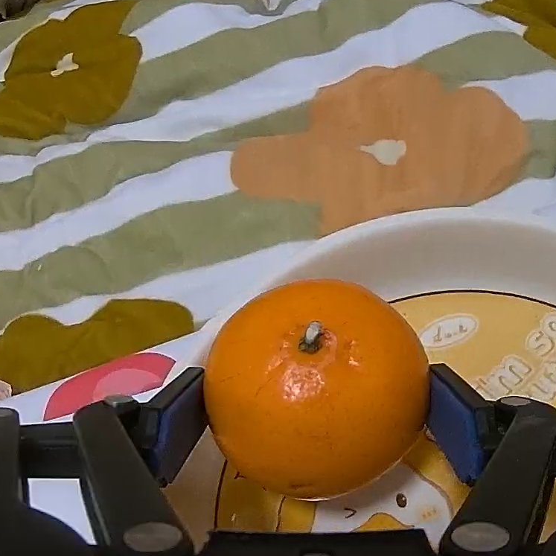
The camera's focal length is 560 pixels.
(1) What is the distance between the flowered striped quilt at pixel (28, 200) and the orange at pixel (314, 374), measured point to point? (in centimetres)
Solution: 55.0 cm.
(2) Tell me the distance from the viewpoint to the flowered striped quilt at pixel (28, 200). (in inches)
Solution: 22.1 in.
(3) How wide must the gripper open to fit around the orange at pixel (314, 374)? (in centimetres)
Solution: 5.6 cm.
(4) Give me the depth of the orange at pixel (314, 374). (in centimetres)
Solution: 12.4 cm.
